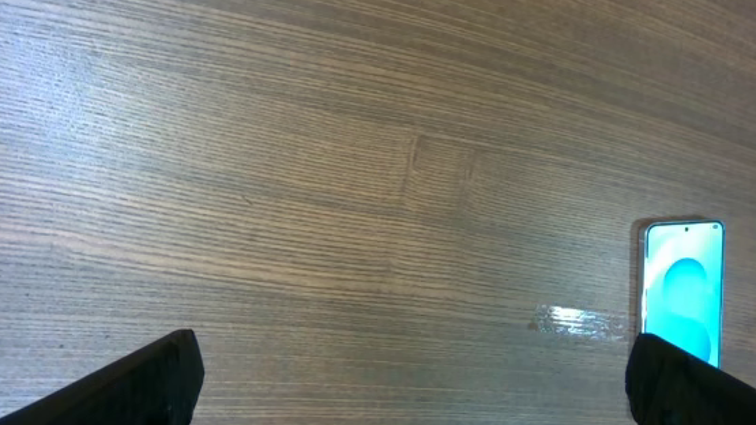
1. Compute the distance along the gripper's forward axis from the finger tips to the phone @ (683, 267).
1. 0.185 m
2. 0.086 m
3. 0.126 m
1
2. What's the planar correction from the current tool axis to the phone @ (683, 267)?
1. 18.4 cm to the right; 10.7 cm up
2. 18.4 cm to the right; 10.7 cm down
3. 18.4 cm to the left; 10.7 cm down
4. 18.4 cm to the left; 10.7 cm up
2
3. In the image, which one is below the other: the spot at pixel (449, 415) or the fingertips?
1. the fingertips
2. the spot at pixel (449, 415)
2
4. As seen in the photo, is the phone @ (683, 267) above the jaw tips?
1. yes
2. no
1
